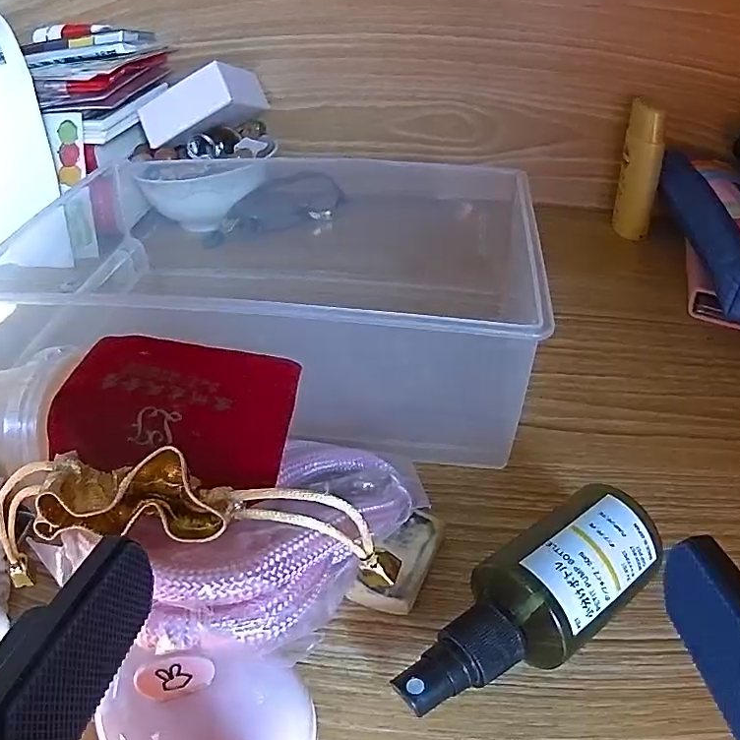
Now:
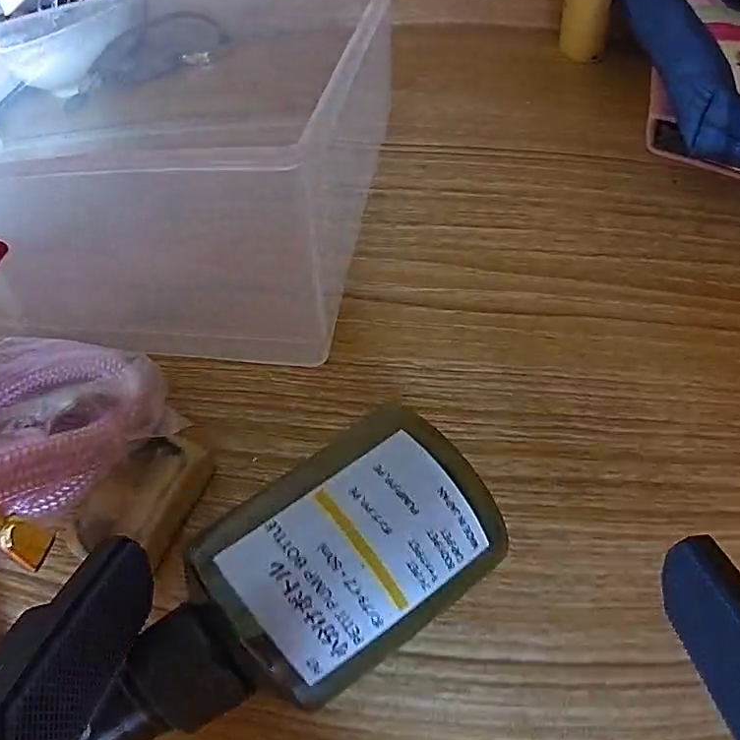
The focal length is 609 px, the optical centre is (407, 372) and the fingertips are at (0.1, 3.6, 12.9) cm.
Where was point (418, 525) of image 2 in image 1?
[626, 543]
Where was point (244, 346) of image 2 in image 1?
[445, 454]
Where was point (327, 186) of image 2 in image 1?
[526, 348]
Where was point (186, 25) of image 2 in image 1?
[313, 185]
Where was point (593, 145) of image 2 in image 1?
[652, 311]
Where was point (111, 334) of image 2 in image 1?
[336, 440]
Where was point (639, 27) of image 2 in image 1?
[684, 220]
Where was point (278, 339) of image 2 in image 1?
[473, 450]
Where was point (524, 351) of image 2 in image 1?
[632, 458]
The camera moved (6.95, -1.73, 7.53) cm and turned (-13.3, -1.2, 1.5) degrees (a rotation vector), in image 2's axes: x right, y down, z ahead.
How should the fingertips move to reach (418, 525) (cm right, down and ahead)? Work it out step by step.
Match in image 1: (626, 543)
Lens distortion: too large to triangulate
Depth ≈ 10.1 cm
Right of the camera = (x - centre x) * depth / focal length = (418 - 407) * 10.1 / 609 = 0.2 cm
Down from the camera = (y - centre y) * depth / focal length = (525 - 372) * 10.1 / 609 = 2.5 cm
Offset = (right, down, depth) - fingertips = (0.2, 2.5, 10.1) - (0.1, 3.6, 12.9) = (0.1, -1.1, -2.8) cm
Would the fingertips close on that exact spot? maybe
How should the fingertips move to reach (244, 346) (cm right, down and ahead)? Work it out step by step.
Match in image 1: (445, 454)
Lens distortion: small
With the camera's turn undone = (445, 454) rotated by (13.3, 1.2, -1.5) degrees = (458, 311)
Shift in x = 458 - 244 = 214 px
Pixels from centre = 458 - 407 = 51 px
Depth = (focal length * move right - pixels from centre * move ahead) / shift = (609 * 6.95 - 51 * 7.53) / 214 = (4232.55 - 384.03) / 214 = 3848.52 / 214 = 18.0 cm
Right of the camera = (x - centre x) * depth / focal length = (244 - 407) * 18.0 / 609 = -4.8 cm
Down from the camera = (y - centre y) * depth / focal length = (346 - 372) * 18.0 / 609 = -0.8 cm
Offset = (right, down, depth) - fingertips = (-4.8, -0.8, 18.0) - (0.1, 3.6, 12.9) = (-4.9, -4.4, 5.1) cm
Would the fingertips close on that exact spot? no
